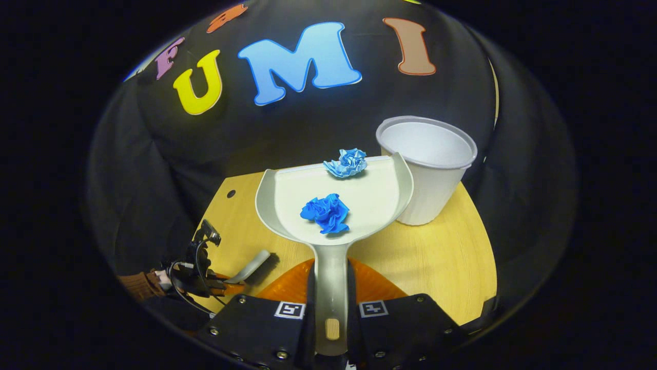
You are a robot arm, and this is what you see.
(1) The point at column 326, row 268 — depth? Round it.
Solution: 12cm
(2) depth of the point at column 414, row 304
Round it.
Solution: 6cm
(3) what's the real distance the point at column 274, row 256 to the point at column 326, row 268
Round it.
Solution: 34cm
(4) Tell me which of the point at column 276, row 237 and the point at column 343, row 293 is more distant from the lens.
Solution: the point at column 276, row 237
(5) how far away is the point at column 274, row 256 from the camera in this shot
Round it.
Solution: 41cm
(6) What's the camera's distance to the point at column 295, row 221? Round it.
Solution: 18cm
